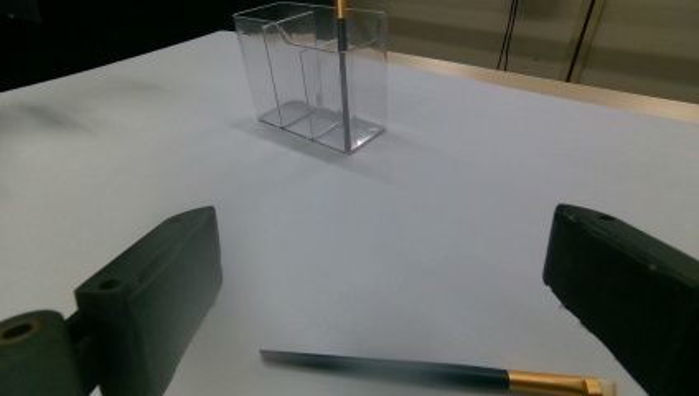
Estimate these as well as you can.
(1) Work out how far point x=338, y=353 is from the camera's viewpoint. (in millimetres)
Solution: Point x=338, y=353 sits about 165 mm away.
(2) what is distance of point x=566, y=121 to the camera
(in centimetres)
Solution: The depth is 32.4 cm.
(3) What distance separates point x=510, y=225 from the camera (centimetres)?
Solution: 22.4 cm, roughly.
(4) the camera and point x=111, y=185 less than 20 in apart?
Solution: yes
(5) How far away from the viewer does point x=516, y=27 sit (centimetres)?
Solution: I'd estimate 132.7 cm.
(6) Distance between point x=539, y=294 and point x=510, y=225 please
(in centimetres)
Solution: They're about 5.3 cm apart.
